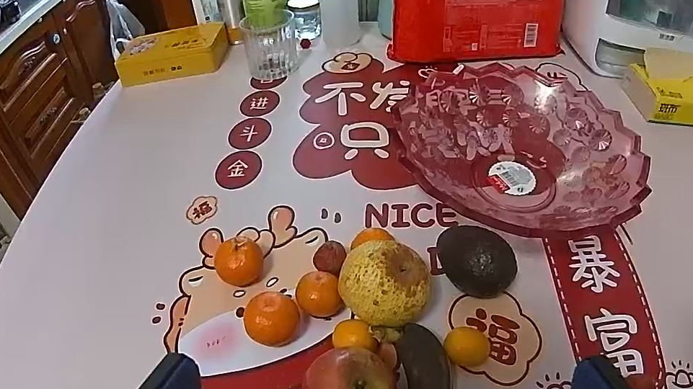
Query: Viewing this image upside down (turned, not mirrored), which side of the dark avocado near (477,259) is the red apple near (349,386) on, left or right?
Result: right
Query: In a horizontally flipped copy of this photo, is the red apple to the left or right of the dark avocado?
Result: right
Query: Would the yellow box near (189,51) be in the half of this photo touching the neighbouring image if the neighbour went on the right?
Result: no
